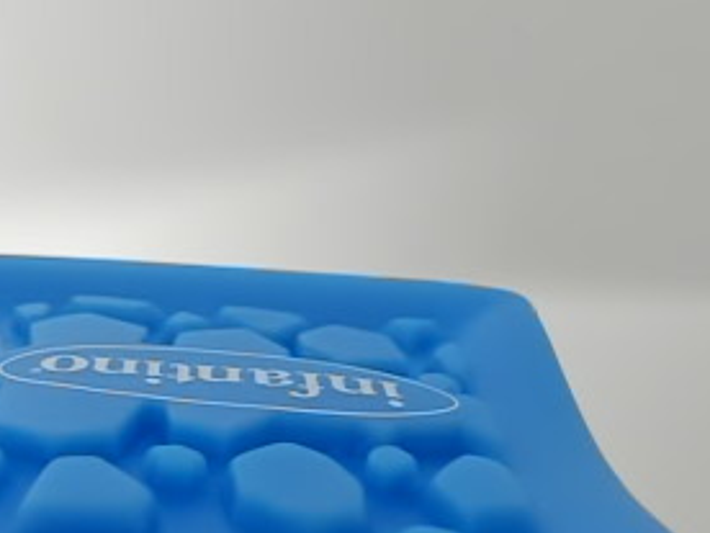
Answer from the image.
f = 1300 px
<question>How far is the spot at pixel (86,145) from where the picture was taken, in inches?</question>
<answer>Around 8.4 inches.</answer>
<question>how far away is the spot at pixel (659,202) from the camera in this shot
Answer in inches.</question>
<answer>That's 8.9 inches.</answer>
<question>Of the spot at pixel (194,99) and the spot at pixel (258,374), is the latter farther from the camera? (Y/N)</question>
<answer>N</answer>
